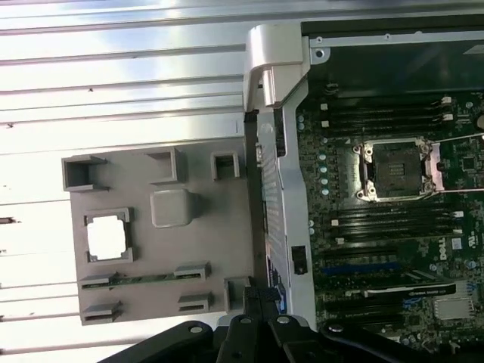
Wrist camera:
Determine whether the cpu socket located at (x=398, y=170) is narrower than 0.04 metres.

No.

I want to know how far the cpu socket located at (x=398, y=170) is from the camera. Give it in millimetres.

361 millimetres.

